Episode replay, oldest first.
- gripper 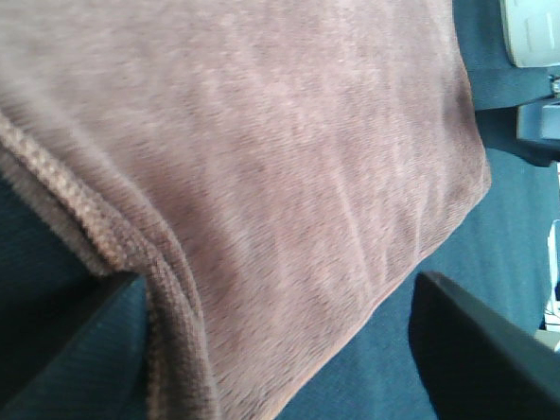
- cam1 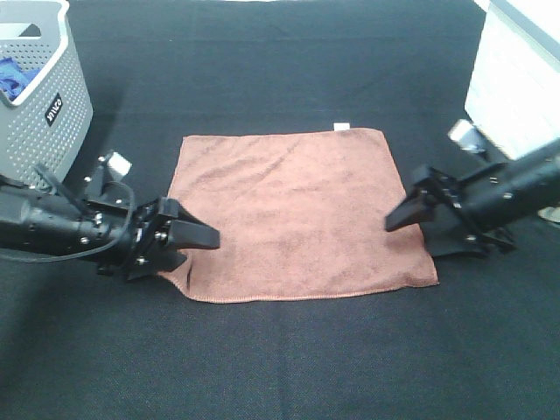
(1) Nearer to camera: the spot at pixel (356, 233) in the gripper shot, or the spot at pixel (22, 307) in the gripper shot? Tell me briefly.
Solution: The spot at pixel (22, 307) in the gripper shot, I think.
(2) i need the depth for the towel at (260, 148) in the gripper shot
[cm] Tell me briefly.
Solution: Roughly 15 cm.
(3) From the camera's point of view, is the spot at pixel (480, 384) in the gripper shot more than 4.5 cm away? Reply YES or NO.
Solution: YES.
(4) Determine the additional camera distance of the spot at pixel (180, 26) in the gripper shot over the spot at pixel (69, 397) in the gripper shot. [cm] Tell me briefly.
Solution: That's about 5 cm.
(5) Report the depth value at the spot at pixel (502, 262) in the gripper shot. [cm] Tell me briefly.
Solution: Around 38 cm.
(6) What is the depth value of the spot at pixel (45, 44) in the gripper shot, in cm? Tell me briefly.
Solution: Somewhere near 10 cm.
